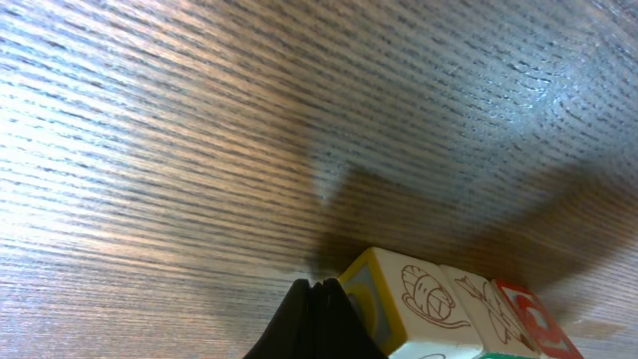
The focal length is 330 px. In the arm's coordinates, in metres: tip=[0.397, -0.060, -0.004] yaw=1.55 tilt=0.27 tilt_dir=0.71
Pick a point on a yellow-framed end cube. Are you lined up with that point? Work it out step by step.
Yellow-framed end cube: at (400, 298)
Where the gripper would land: (312, 268)
Gap right in the image ≈ 0.021 m
Gap up in the image ≈ 0.006 m, after correcting for the viewing angle (in raw pixels, the point is below the landing spot)
Image right, in the arm's axes = (cos(yaw), sin(yaw)) = (cos(1.55), sin(1.55)) = (0.021, 1.000)
Image up, in the arm's axes = (-sin(yaw), cos(yaw)) = (-1.000, 0.021)
Move = gap right × image right + gap up × image up = 0.021 × (0.021, 1.000) + 0.006 × (-1.000, 0.021) = (-0.006, 0.021) m
Goal = tip + move = (0.397, -0.060) + (-0.006, 0.021) = (0.391, -0.039) m
Distance to move = √((-0.006)² + 0.021²) = 0.022 m
Lined up (within 0.02 m)? 0.022 ≥ 0.02, so no
